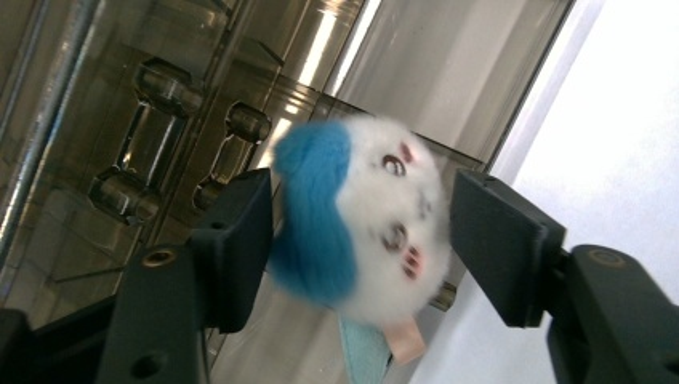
<question>Depth ordering question: point (x=200, y=92) in front of the white table at (x=625, y=144) relative to the camera? Yes or no?</question>
<answer>yes</answer>
<question>Report the depth value at point (x=434, y=18). (Unit: m) Digits only.</question>
<answer>0.143</answer>
<question>Of point (x=575, y=215) and point (x=202, y=192), which is a longer way from the camera?</question>
<answer>point (x=575, y=215)</answer>
<question>Give the 3D distance separating the white table at (x=625, y=144) and point (x=202, y=192). (Unit: m) Digits only.</question>
<answer>0.148</answer>
<question>i need the depth for point (x=514, y=69)
(Unit: m) Digits only.</question>
<answer>0.135</answer>
